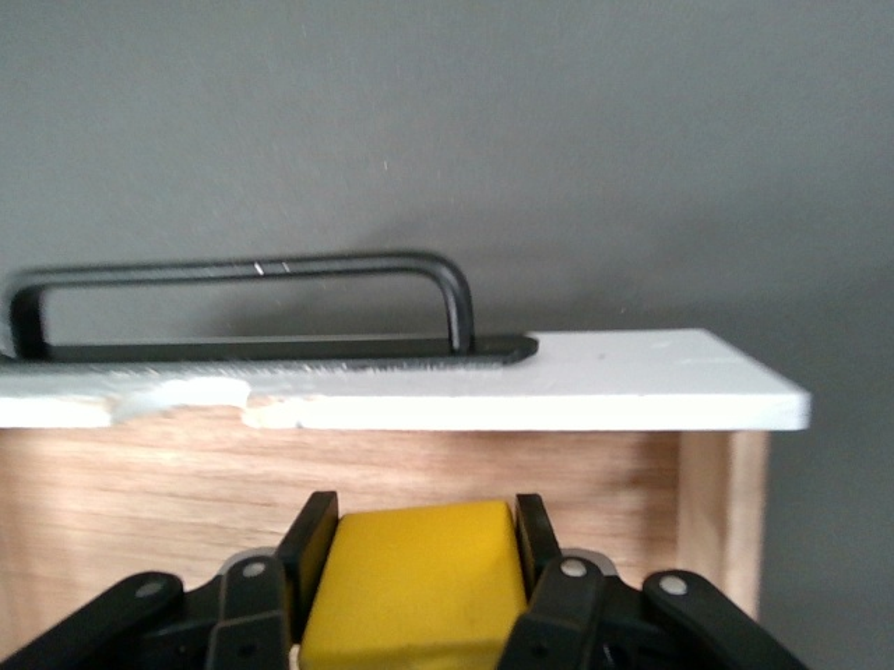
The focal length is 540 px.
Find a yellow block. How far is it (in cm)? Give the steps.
Position in the image: (412, 579)
Endpoints: (320, 584), (523, 584)
Apparent span = 523 - 320 = 203 px
True span ≈ 4.6 cm
Depth = focal length · true span / apparent span = 540 · 4.6 / 203 = 12.2 cm
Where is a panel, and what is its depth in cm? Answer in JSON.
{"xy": [559, 391], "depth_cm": 13.6}
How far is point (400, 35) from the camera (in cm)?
27.9
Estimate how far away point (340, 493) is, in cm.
21.6
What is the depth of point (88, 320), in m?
0.342
